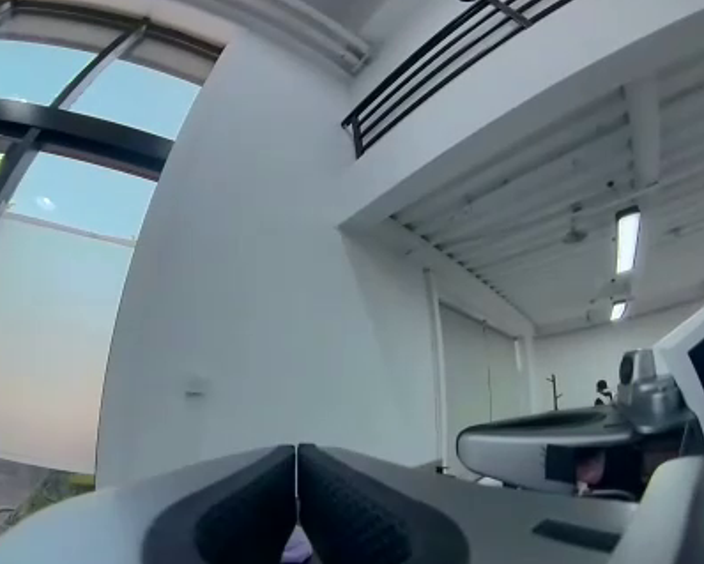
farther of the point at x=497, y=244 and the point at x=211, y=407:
point at x=497, y=244
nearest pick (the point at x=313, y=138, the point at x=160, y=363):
point at x=160, y=363
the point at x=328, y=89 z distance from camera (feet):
8.7
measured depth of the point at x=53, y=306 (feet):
2.5
